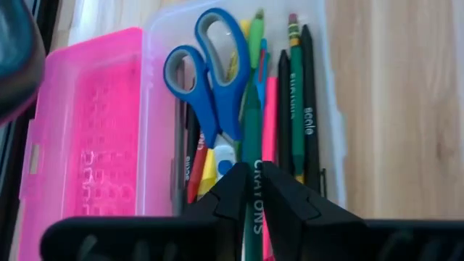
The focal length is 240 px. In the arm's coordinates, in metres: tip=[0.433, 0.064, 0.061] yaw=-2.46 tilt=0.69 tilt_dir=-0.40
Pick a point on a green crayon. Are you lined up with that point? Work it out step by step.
Green crayon: at (254, 206)
Spot straight below the gripper: (279, 179)
Offset right in the picture ≈ 0.003 m
Offset up in the picture ≈ -0.014 m
Picture right, in the arm's axes = (cos(yaw), sin(yaw)) = (cos(-2.46), sin(-2.46)) = (-0.777, -0.630)
Picture up, in the arm's axes = (-sin(yaw), cos(yaw)) = (0.630, -0.777)
Move = offset right × picture right + offset up × picture up = 0.003 × (-0.777, -0.630) + (-0.014) × (0.630, -0.777) = (-0.011, 0.009) m
New position = tip + move = (0.433, 0.064) + (-0.011, 0.009) = (0.422, 0.073) m
Length of the move = √((-0.011)² + 0.009²) = 0.014 m
Lined up (within 0.02 m)? 0.014 < 0.02, so yes
